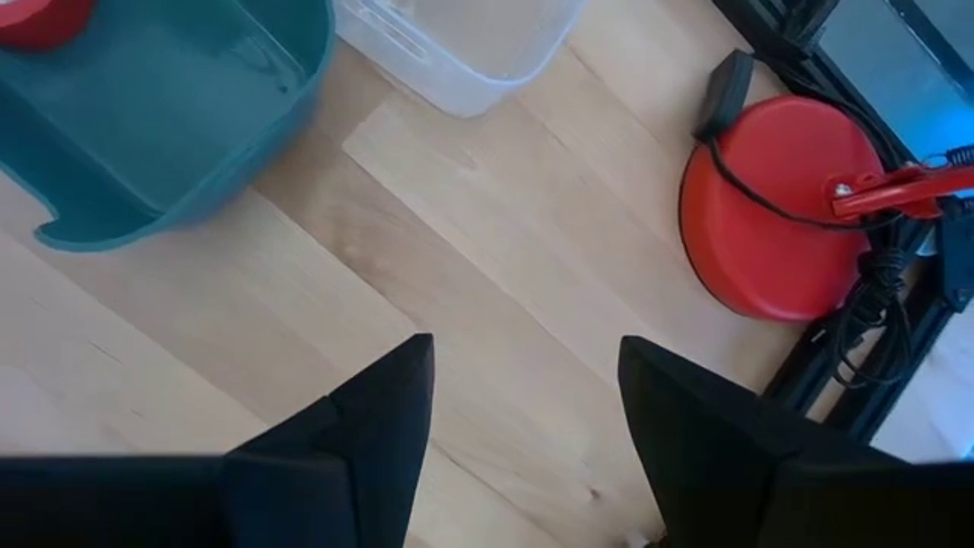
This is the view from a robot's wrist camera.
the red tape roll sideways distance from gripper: Left 213 millimetres.
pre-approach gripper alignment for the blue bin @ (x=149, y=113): Left 184 millimetres / up 44 millimetres.
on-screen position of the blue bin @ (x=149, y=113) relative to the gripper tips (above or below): Above.
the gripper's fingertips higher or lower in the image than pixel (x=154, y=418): Higher.
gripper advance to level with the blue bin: 170 millimetres.
